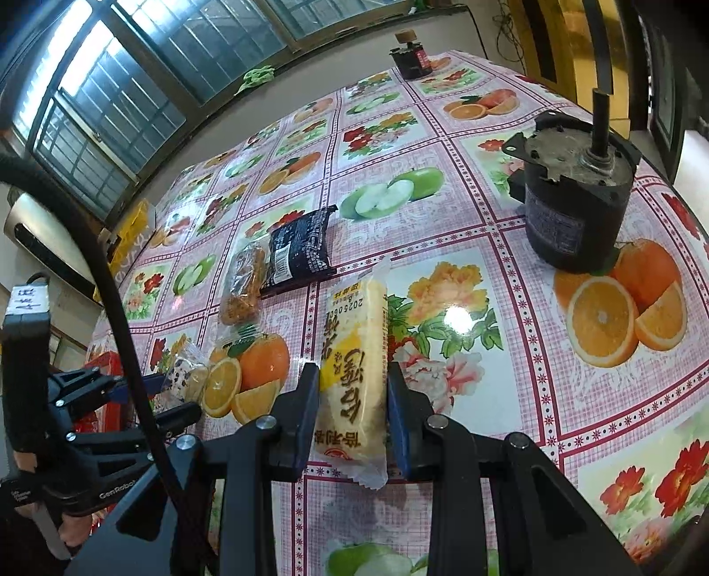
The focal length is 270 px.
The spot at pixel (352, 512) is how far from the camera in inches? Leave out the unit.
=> 4.1
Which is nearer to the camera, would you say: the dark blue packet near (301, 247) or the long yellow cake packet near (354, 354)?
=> long yellow cake packet
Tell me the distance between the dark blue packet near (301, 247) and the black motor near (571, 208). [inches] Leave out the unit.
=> 6.5
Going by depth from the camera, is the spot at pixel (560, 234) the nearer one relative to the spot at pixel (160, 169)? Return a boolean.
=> true
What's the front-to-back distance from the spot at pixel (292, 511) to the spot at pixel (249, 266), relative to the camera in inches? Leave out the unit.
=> 3.7
